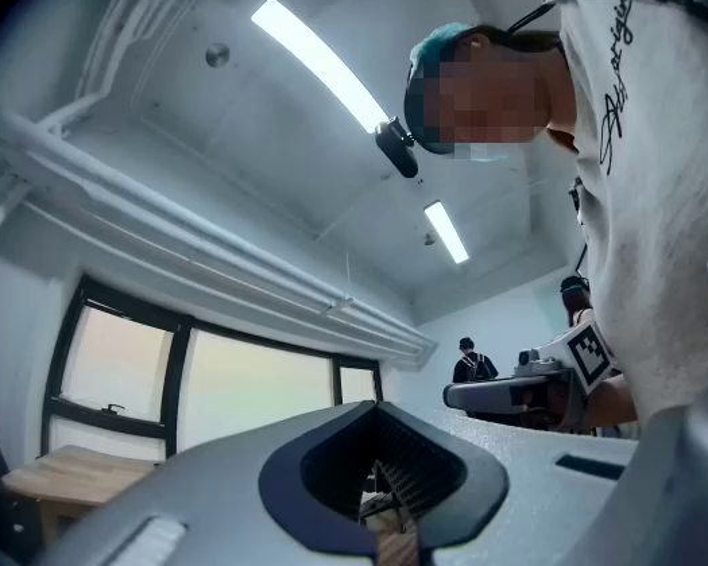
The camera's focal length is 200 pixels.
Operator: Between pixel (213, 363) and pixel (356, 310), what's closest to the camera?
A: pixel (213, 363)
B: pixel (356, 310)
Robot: A
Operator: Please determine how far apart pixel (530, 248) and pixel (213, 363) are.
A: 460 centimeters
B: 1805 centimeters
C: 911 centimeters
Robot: A
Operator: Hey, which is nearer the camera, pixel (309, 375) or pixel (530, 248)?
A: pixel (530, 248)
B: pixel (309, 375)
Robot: B
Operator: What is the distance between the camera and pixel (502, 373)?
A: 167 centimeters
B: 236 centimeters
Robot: B
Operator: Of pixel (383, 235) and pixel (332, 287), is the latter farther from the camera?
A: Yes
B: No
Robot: B
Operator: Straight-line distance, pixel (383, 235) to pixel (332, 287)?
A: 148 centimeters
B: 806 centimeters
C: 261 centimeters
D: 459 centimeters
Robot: A
